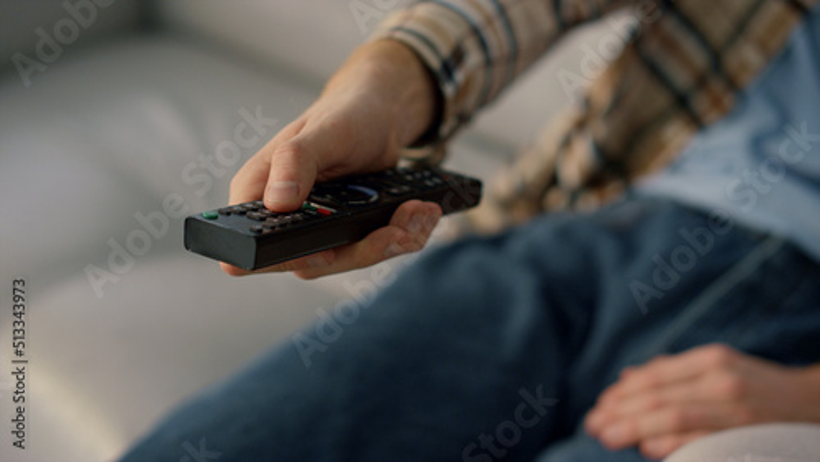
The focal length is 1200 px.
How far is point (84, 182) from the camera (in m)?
0.730
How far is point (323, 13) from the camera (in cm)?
87.4
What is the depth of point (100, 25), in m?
0.765
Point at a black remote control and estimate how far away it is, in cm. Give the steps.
Location: (320, 215)
Edge pixels: (186, 248), (478, 182)
Apparent size = sqrt((478 - 186)^2 + (248 - 182)^2) = 299 px
Physical size ≈ 16.5 cm
Distance = focal length * physical size / apparent size = 1200 * 16.5 / 299 = 66.2 cm
